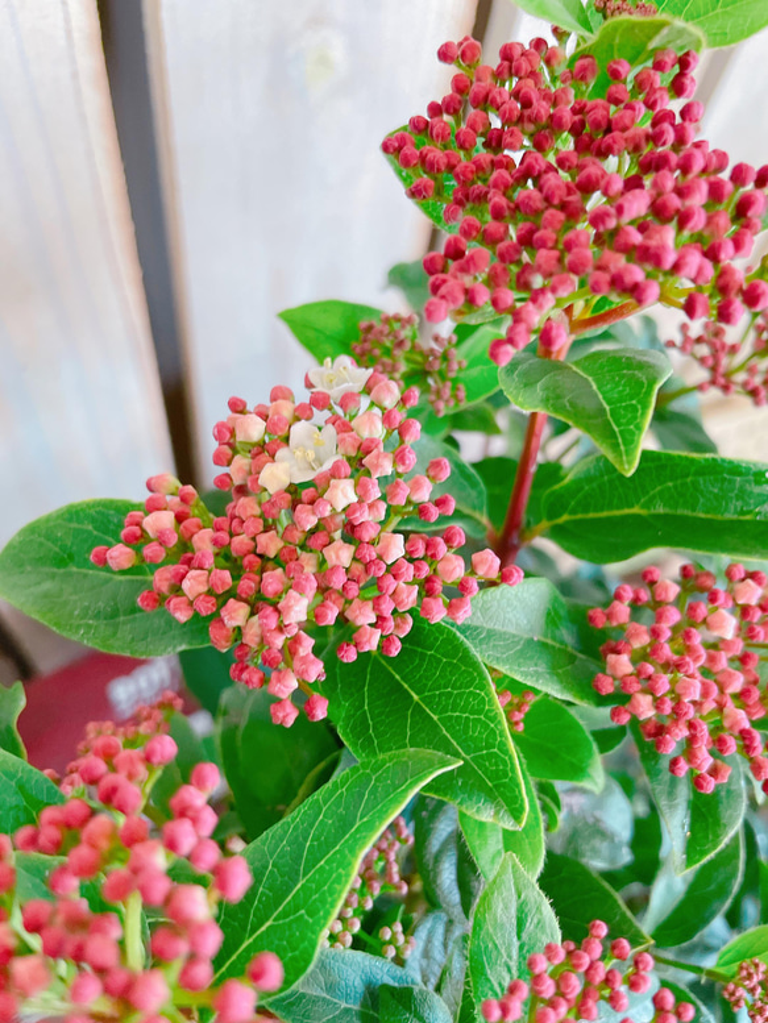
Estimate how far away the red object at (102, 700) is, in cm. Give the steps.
Edge pixels: (27, 759), (175, 657)
Real size: about 6.1 cm
Size in pixels = sqrt((175 - 27)^2 + (759 - 657)^2) = 180 px
Focal length: about 1050 px
Depth = focal length * real size / size in pixels = 1050 * 6.1 / 180 = 35.6 cm
